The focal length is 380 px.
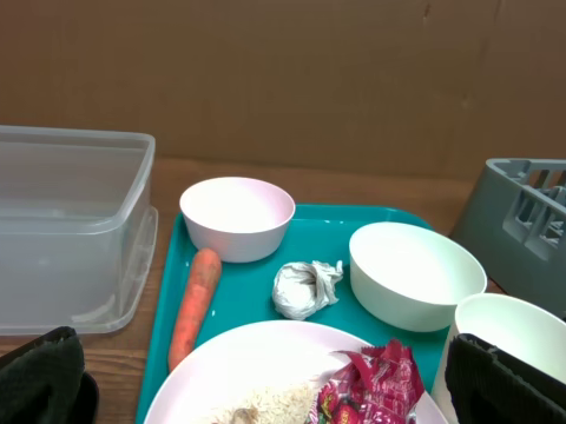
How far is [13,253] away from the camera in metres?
0.232

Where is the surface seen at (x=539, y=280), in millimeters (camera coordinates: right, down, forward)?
(240, 65, 366)

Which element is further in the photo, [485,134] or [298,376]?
[485,134]

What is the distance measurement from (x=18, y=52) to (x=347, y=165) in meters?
0.510

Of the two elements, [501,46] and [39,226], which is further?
[501,46]

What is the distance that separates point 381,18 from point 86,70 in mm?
419

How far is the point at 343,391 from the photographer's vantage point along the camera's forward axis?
21.9 centimetres

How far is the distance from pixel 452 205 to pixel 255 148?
0.306m

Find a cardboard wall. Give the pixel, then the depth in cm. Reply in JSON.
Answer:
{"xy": [302, 81], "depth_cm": 56.1}

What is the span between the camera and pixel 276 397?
0.253 m

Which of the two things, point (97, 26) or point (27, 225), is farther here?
point (97, 26)

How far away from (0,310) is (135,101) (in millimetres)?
378

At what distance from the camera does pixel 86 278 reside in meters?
0.256

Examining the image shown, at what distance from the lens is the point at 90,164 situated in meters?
0.382

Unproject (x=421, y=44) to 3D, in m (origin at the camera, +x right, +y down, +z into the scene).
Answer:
(0.195, -0.237, 0.546)

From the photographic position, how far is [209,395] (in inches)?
9.85

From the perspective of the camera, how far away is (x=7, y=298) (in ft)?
0.845

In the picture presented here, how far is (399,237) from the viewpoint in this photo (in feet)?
1.278
